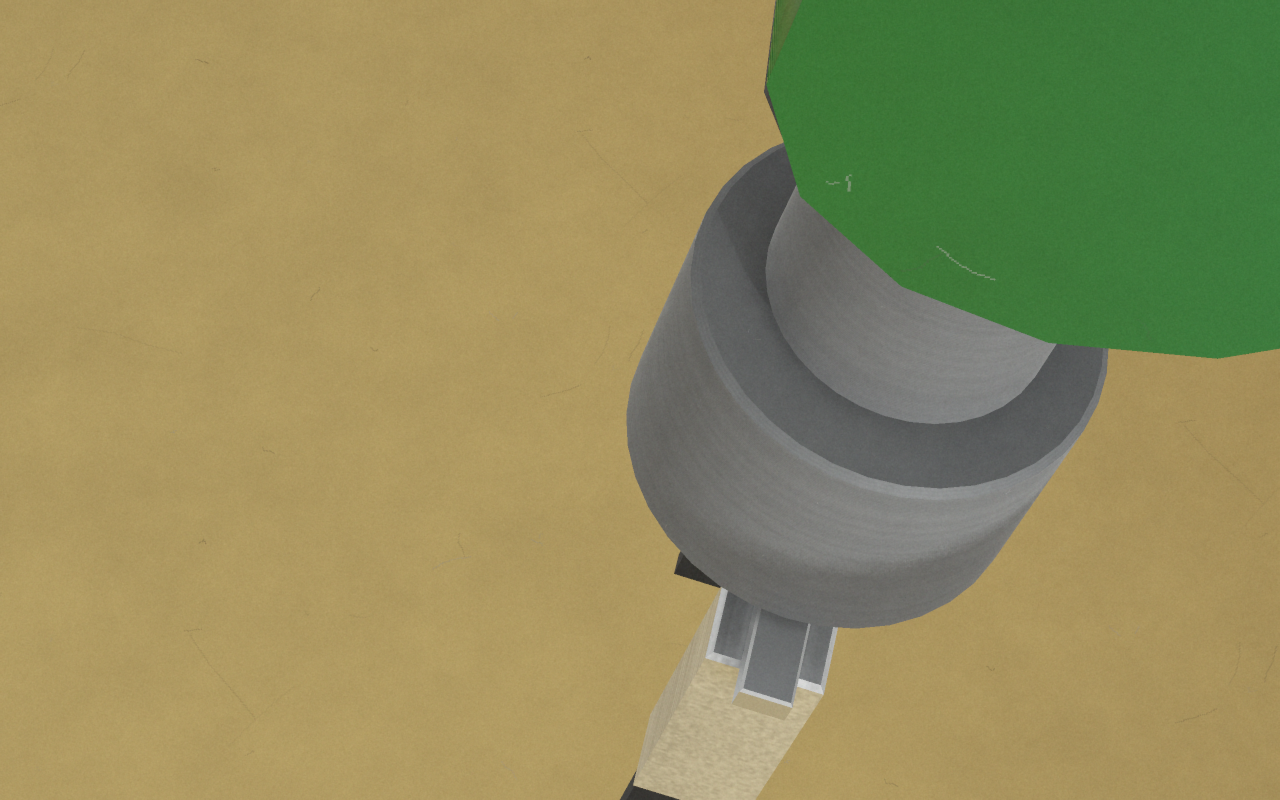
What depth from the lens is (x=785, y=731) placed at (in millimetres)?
565

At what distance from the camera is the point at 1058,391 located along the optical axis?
0.525m

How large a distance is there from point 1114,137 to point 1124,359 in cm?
139.4

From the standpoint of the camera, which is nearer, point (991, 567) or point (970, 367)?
point (970, 367)

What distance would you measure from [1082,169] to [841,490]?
119 millimetres

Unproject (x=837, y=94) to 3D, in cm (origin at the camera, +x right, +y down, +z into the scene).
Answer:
(2.4, -3.6, 39.6)

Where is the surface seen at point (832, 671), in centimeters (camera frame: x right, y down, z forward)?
(9.7, 13.7, 167.4)

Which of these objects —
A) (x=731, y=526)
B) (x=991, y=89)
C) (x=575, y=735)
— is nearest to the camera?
(x=991, y=89)

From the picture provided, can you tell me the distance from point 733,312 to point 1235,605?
1.215 m

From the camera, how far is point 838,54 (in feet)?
1.278

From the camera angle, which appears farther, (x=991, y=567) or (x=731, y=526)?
(x=991, y=567)

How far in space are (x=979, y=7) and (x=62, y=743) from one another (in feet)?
4.380

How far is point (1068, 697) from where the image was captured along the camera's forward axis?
1664 mm

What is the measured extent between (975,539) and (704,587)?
3.848ft

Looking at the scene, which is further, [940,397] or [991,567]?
[991,567]

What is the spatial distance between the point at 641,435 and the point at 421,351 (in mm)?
1240

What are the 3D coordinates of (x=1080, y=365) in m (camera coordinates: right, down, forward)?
(0.070, -0.005, 0.529)

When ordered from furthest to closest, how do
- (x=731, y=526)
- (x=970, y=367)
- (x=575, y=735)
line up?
1. (x=575, y=735)
2. (x=731, y=526)
3. (x=970, y=367)

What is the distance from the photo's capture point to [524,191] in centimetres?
184.2

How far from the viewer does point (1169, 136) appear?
395 mm

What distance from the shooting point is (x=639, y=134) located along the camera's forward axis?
186.3cm

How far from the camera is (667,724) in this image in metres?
0.572

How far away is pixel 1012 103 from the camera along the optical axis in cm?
39.3
